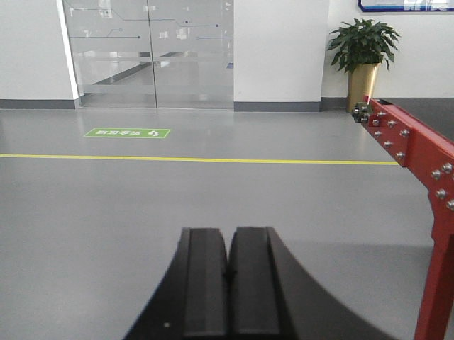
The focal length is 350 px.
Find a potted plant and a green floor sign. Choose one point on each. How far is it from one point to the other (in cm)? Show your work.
Potted plant: pixel (364, 42), depth ≈ 332.2 cm
Green floor sign: pixel (118, 132), depth ≈ 320.9 cm
Difference in the image plane ≈ 243.3 cm
Depth difference = 332.2 - 320.9 = 11.3 cm
Straight-line distance = √(difference in the image plane² + depth difference²) = √(243.3² + 11.3²) = 243.6 cm
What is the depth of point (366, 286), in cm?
137.9
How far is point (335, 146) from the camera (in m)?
2.821
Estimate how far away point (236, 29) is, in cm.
358.5
